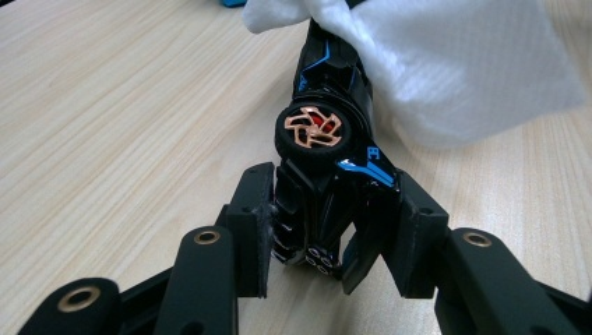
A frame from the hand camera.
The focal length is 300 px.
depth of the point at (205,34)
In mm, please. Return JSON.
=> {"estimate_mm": 260}
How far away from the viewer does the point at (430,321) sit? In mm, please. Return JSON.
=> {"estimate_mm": 116}
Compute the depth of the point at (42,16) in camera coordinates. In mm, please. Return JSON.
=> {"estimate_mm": 303}
